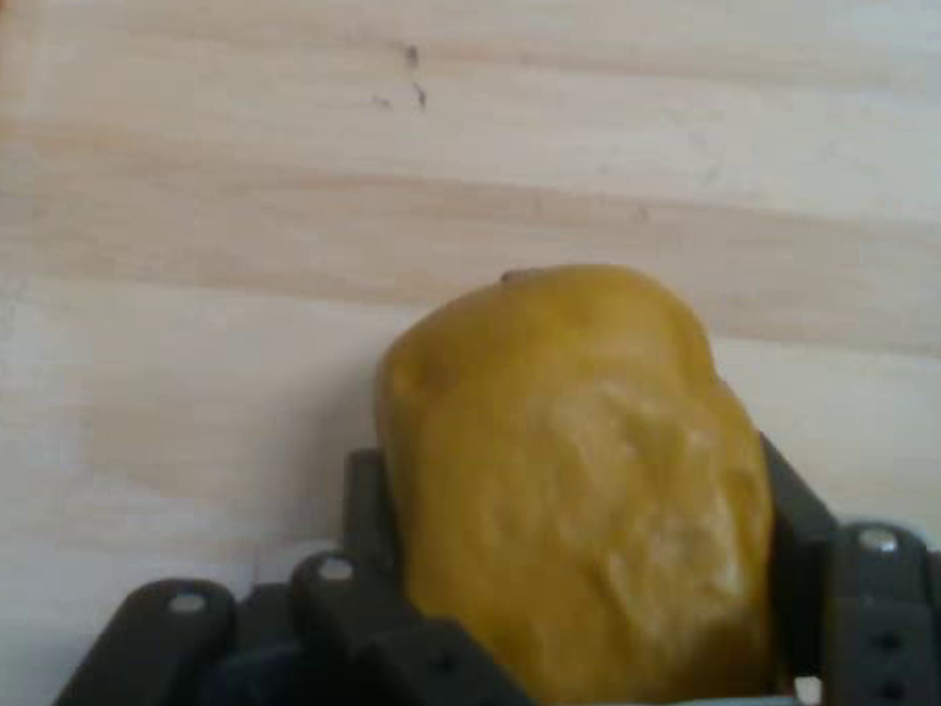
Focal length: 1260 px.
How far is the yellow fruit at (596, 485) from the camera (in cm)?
14.9
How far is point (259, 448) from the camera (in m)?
0.220
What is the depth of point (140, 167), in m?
0.231
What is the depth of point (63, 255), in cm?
22.9
